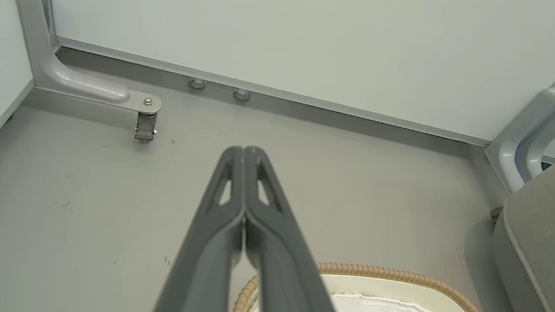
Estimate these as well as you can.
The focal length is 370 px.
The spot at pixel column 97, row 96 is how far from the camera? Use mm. 578 millimeters or so.
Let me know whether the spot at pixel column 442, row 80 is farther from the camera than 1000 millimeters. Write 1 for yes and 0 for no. 0
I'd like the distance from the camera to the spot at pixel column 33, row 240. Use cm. 47.6 centimeters or so.
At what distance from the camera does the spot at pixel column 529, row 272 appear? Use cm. 56.8 centimeters, roughly.
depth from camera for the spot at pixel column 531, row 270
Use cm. That's 56.8 centimeters.
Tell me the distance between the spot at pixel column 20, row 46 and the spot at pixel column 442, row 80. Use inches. roughly 28.7 inches
